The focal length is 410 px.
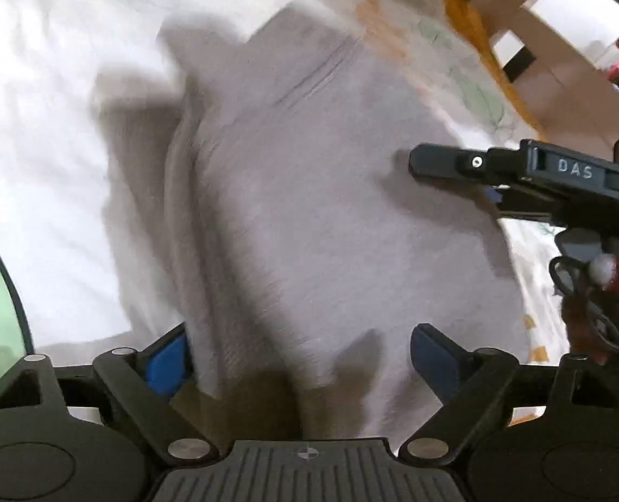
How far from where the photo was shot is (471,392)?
0.258 feet

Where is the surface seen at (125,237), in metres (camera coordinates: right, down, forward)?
(-0.072, -0.005, 0.148)

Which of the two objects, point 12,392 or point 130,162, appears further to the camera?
point 130,162

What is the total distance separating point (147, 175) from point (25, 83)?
0.306 ft

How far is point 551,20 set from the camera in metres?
1.129

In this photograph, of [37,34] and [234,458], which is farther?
[37,34]

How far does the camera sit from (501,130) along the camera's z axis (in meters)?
0.630

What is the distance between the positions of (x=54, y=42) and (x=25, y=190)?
12.5 centimetres

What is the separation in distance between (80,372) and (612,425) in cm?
11.8

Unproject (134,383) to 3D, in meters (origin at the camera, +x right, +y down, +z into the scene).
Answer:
(-0.039, 0.030, 0.082)

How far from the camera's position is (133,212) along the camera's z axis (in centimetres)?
15.6

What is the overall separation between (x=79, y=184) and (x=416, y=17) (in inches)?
36.22

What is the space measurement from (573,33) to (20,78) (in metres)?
1.763

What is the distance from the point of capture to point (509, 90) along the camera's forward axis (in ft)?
2.777

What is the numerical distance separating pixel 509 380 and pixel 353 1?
698mm

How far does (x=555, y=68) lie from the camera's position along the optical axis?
2.901ft

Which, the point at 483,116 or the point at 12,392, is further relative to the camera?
the point at 483,116

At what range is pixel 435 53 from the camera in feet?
2.168

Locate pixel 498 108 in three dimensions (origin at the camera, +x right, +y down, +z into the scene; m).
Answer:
(0.354, -0.266, 0.669)

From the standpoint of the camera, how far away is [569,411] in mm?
66

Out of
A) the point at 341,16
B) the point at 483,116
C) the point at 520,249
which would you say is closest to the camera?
the point at 520,249

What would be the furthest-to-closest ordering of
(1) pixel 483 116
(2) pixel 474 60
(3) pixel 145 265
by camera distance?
1. (2) pixel 474 60
2. (1) pixel 483 116
3. (3) pixel 145 265

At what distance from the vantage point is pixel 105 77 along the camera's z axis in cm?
19.3
